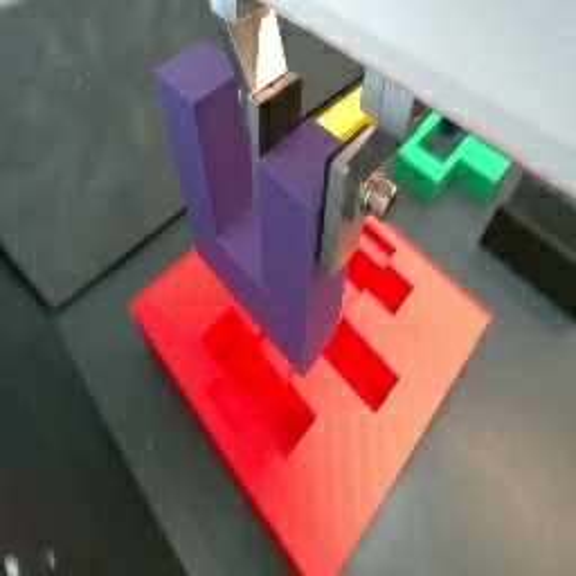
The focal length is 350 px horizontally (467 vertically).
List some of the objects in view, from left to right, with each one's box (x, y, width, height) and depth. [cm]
1. red board with slots: [133, 225, 357, 351]; 25.7 cm
2. yellow plastic block: [317, 88, 59, 54]; 47.2 cm
3. green plastic block: [394, 112, 117, 90]; 44.3 cm
4. black rectangular block: [482, 176, 94, 141]; 37.0 cm

